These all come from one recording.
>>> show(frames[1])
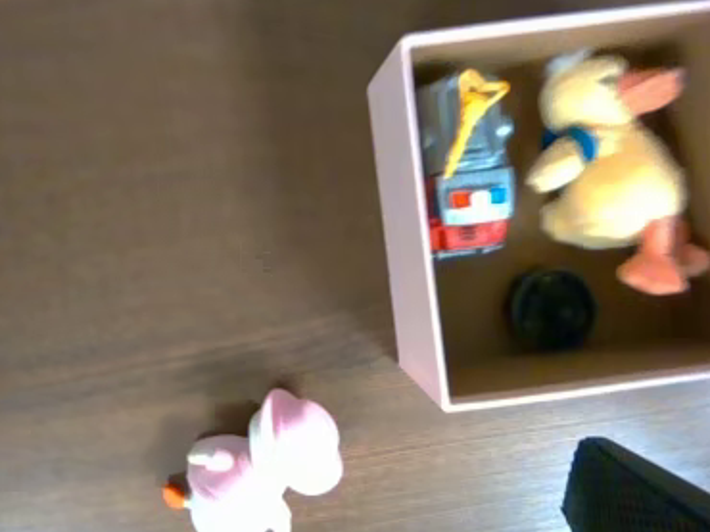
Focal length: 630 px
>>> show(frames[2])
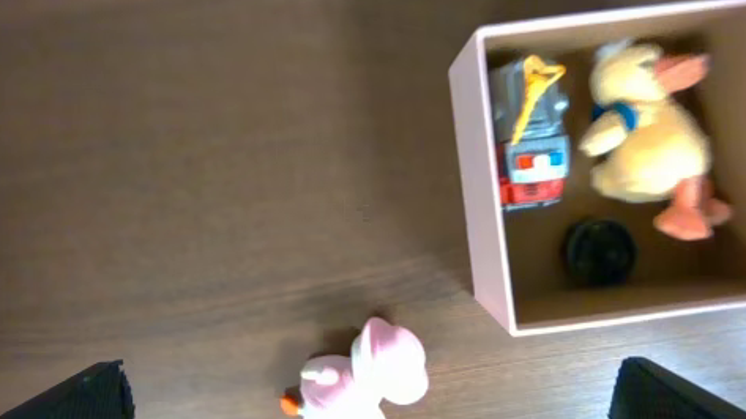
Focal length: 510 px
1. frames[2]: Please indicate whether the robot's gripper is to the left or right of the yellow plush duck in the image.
left
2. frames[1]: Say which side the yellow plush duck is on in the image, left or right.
right
